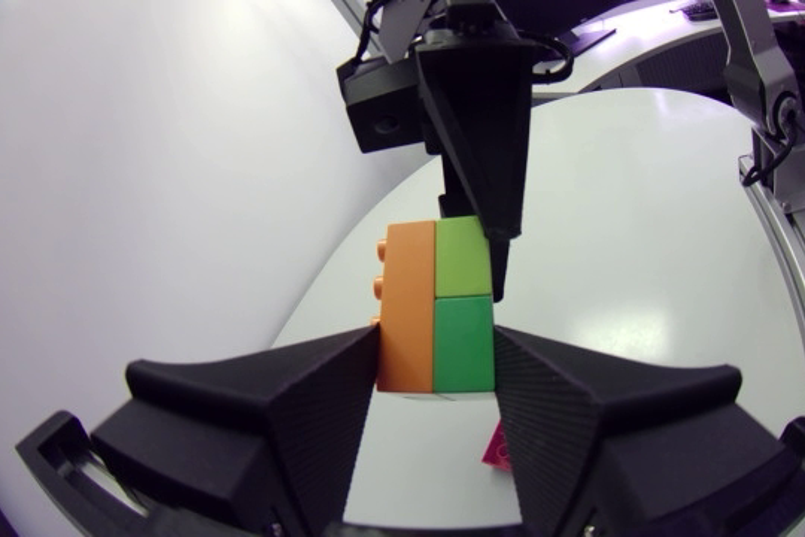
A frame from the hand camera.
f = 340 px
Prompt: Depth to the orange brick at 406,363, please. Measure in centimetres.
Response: 9.9 centimetres.

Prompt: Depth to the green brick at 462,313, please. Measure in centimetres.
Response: 10.4 centimetres.

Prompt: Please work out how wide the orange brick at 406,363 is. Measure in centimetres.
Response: 1.7 centimetres.

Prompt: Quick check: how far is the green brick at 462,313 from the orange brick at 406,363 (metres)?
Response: 0.023 metres.

